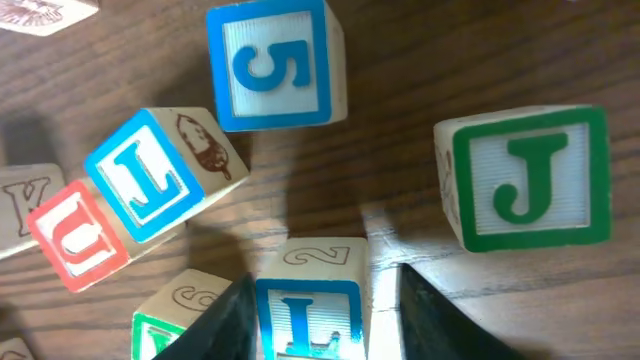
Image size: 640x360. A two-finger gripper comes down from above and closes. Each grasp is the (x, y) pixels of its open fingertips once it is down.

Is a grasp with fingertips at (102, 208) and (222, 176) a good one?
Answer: No

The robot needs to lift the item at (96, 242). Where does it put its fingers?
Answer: [[122, 90], [229, 259]]

